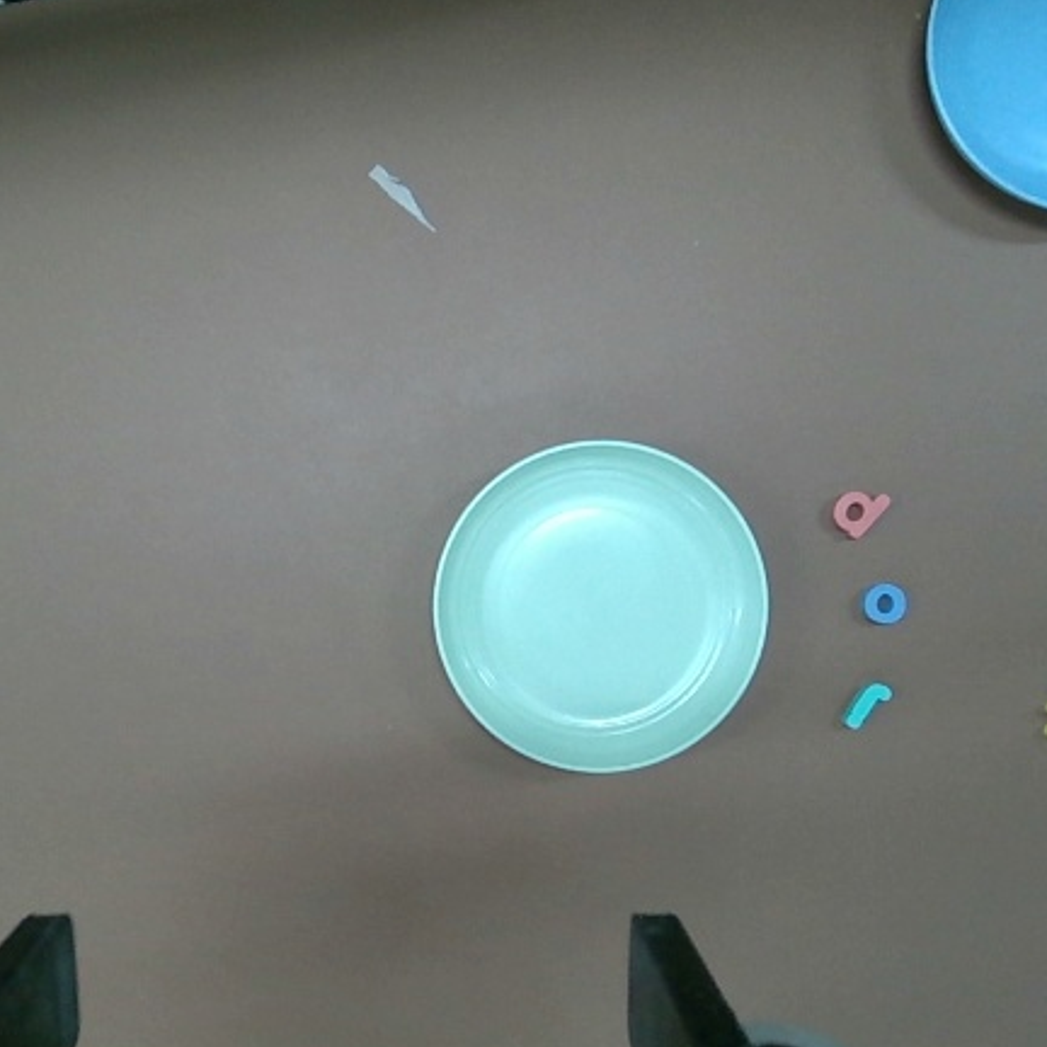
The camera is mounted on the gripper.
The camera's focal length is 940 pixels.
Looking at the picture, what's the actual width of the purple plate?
I don't see a purple plate.

